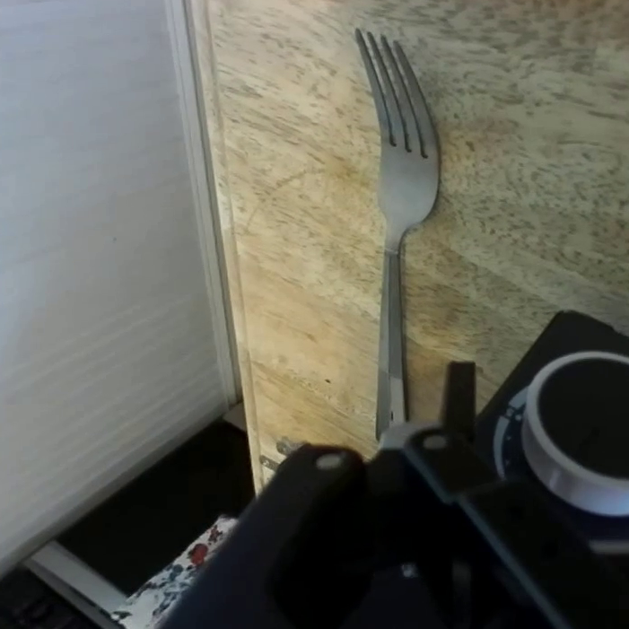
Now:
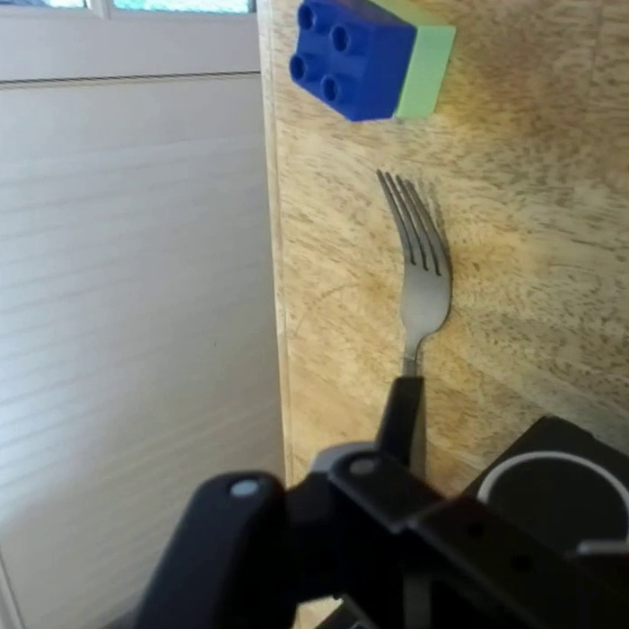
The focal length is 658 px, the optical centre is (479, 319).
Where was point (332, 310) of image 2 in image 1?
[291, 200]
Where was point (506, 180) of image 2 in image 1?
[510, 41]
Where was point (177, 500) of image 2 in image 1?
[93, 406]
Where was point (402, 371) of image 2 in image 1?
[382, 267]
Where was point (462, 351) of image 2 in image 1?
[452, 242]
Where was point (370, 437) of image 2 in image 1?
[341, 337]
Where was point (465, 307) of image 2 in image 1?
[456, 193]
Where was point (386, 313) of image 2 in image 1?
[358, 203]
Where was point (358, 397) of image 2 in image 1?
[327, 297]
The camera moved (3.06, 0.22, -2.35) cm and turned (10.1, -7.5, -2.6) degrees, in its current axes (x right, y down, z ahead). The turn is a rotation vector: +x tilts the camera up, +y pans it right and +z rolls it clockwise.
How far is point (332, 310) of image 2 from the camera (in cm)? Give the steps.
Same point in image 1: (291, 200)
Lens distortion: small
Without the rotation = (291, 200) rotated by (-10.1, 7.5, 2.6) degrees = (387, 313)
Parallax in x = 387 − 332 = 55 px
Pixels from centre = 387 − 479 = -92 px
Depth = (focal length × move right − pixels from centre × move ahead) / parallax = (658 × 3.06 − (-92) × (-2.35)) / 55 = (2013.48 − 216.2) / 55 = 1797.28 / 55 = 32.7 cm
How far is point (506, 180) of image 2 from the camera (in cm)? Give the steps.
Same point in image 1: (510, 41)
Lens distortion: small
Without the rotation = (510, 41) rotated by (-10.1, 7.5, 2.6) degrees = (603, 170)
Parallax in x = 603 − 506 = 97 px
Pixels from centre = 603 − 479 = 124 px
Depth = (focal length × move right − pixels from centre × move ahead) / parallax = (658 × 3.06 − 124 × (-2.35)) / 97 = (2013.48 − (-291.4)) / 97 = 2304.88 / 97 = 23.8 cm
